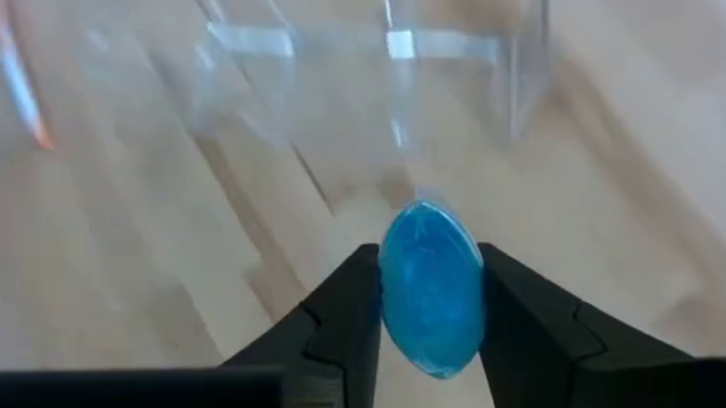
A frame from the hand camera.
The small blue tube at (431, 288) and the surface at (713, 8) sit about 0.244 m from each other.
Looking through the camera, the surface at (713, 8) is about 0.225 m away.
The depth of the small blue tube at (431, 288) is 0.086 m.
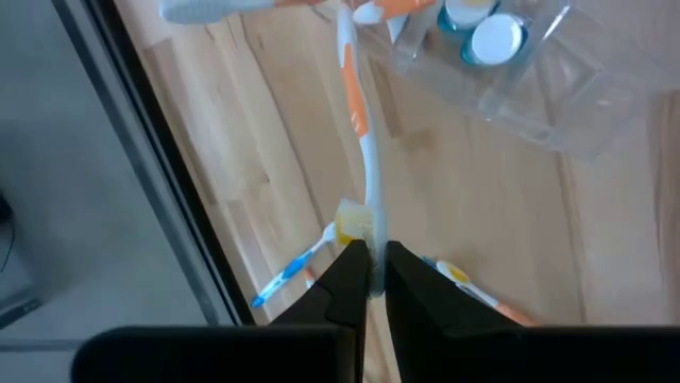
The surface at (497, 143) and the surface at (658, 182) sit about 0.112 m from each other.
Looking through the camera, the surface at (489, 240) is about 0.298 m away.
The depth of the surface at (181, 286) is 1.784 m.
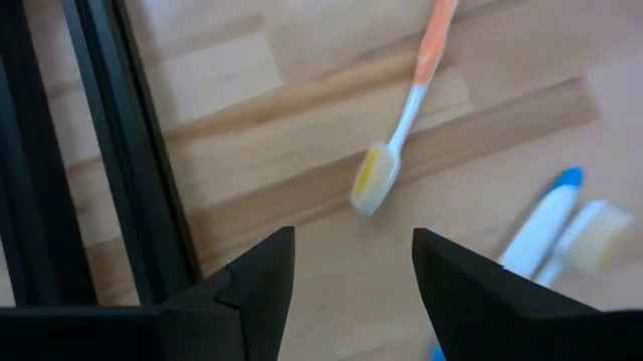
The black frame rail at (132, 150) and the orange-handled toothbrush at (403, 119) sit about 0.126 m from each other.
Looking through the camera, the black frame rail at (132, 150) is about 0.147 m away.
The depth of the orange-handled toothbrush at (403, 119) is 0.155 m.
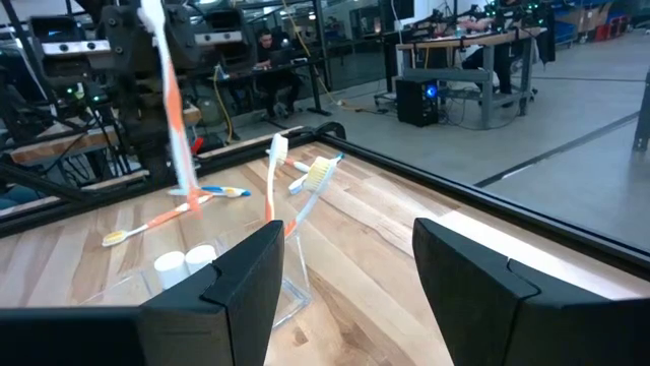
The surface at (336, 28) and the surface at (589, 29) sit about 4.440 m from each other.
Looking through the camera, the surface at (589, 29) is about 5.522 m away.
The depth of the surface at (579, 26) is 5.480 m.
